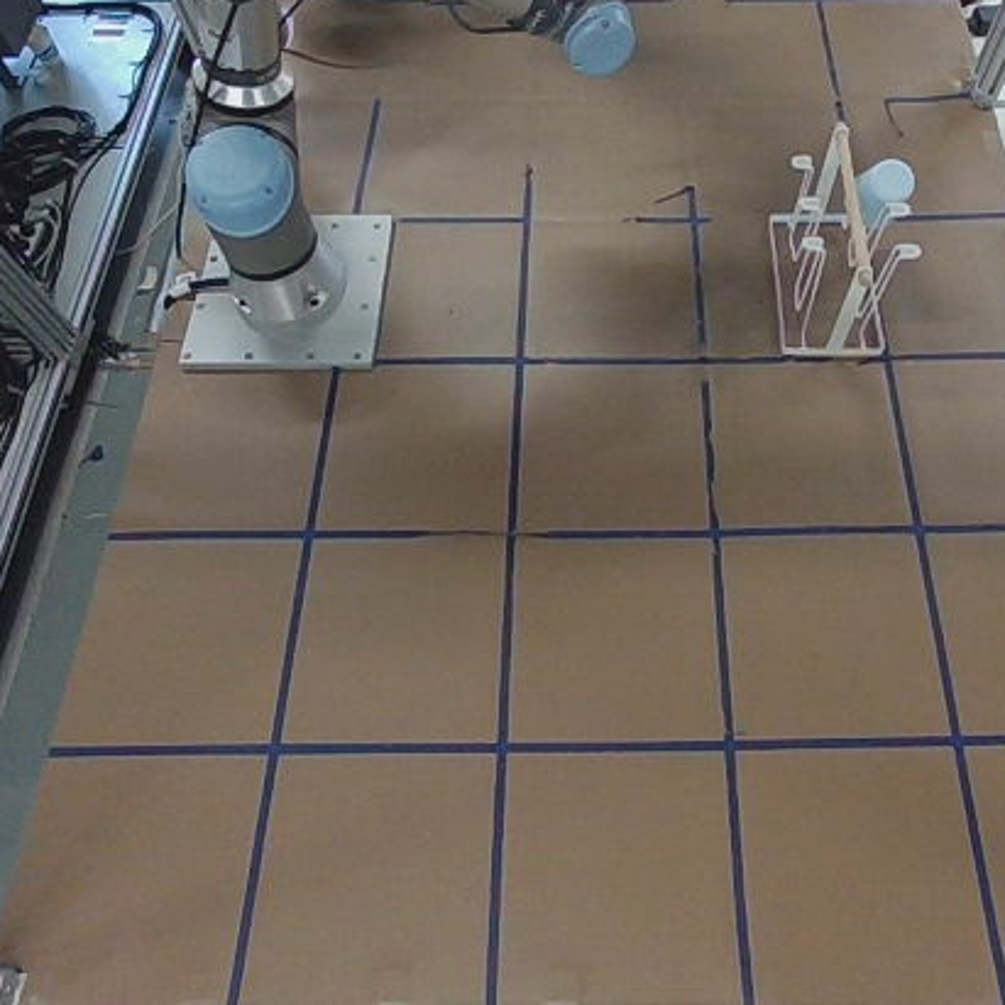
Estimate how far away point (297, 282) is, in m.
1.15
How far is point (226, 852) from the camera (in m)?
0.90
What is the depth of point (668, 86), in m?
1.44
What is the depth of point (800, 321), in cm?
119.1
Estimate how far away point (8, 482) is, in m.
1.81
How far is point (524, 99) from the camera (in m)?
1.42
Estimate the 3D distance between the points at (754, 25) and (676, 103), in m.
0.23
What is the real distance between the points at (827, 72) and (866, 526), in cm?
78.0
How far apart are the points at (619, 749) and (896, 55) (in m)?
1.15
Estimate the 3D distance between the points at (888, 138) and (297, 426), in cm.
95.6
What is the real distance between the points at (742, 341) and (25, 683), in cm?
157.5
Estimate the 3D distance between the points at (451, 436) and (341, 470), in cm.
13.9
